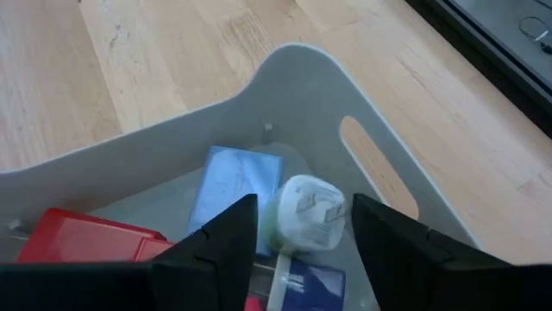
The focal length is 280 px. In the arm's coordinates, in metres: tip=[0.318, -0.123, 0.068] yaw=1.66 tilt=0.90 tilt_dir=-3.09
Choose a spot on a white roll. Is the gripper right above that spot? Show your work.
White roll: at (310, 210)
Where the gripper would land: (303, 205)
Error right in the picture ≈ 0.003 m
Error up in the picture ≈ -0.001 m
Picture right, in the arm's axes = (cos(yaw), sin(yaw)) = (cos(1.66), sin(1.66)) = (-0.089, 0.996)
Picture up, in the arm's axes = (-sin(yaw), cos(yaw)) = (-0.996, -0.089)
Move = error right × picture right + error up × picture up = 0.003 × (-0.089, 0.996) + (-0.001) × (-0.996, -0.089) = (0.001, 0.003) m
New position = tip + move = (0.318, -0.123) + (0.001, 0.003) = (0.319, -0.120) m
Distance to move = √(0.001² + 0.003²) = 0.003 m
Lined up (within 0.02 m)? 0.003 < 0.02, so yes
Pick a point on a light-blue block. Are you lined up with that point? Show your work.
Light-blue block: at (234, 185)
Where the gripper would land: (303, 205)
Error right in the picture ≈ -0.032 m
Error up in the picture ≈ 0.025 m
Picture right, in the arm's axes = (cos(yaw), sin(yaw)) = (cos(1.66), sin(1.66)) = (-0.089, 0.996)
Picture up, in the arm's axes = (-sin(yaw), cos(yaw)) = (-0.996, -0.089)
Move = error right × picture right + error up × picture up = -0.032 × (-0.089, 0.996) + 0.025 × (-0.996, -0.089) = (-0.022, -0.034) m
New position = tip + move = (0.318, -0.123) + (-0.022, -0.034) = (0.296, -0.157) m
Distance to move = √((-0.022)² + (-0.034)²) = 0.040 m
Lined up (within 0.02 m)? 0.040 ≥ 0.02, so no
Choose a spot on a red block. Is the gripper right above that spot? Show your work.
Red block: at (87, 240)
Where the gripper would land: (303, 205)
Error right in the picture ≈ -0.100 m
Error up in the picture ≈ -0.007 m
Picture right, in the arm's axes = (cos(yaw), sin(yaw)) = (cos(1.66), sin(1.66)) = (-0.089, 0.996)
Picture up, in the arm's axes = (-sin(yaw), cos(yaw)) = (-0.996, -0.089)
Move = error right × picture right + error up × picture up = -0.100 × (-0.089, 0.996) + (-0.007) × (-0.996, -0.089) = (0.016, -0.099) m
New position = tip + move = (0.318, -0.123) + (0.016, -0.099) = (0.334, -0.222) m
Distance to move = √(0.016² + (-0.099)²) = 0.100 m
Lined up (within 0.02 m)? 0.100 ≥ 0.02, so no
